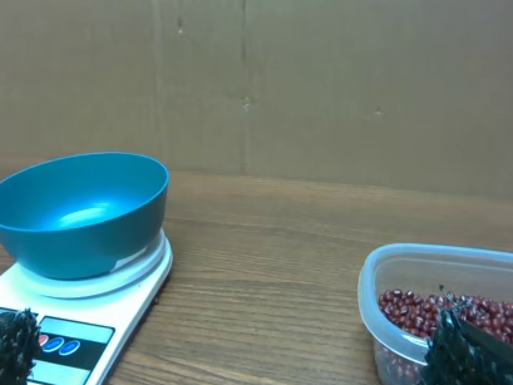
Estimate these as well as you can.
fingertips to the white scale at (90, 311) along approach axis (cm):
19.4
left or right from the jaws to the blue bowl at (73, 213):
left
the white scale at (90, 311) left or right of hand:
left
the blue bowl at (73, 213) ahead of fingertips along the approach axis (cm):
32.3
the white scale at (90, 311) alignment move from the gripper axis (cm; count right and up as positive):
-12.3, -16.6
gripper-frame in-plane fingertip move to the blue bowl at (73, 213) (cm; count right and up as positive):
-18.3, -14.3
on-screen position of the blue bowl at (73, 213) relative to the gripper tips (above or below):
above
